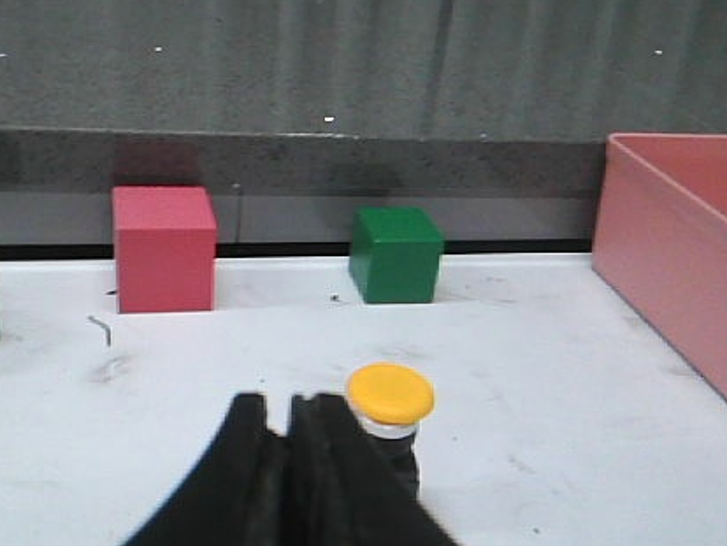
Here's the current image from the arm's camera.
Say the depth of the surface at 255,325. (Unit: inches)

20.8 inches

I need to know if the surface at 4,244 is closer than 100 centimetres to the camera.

yes

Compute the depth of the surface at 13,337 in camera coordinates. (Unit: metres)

0.482 metres

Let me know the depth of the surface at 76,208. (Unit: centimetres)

55.5 centimetres

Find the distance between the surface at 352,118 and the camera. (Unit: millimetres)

603 millimetres

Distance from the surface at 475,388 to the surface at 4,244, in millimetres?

319 millimetres

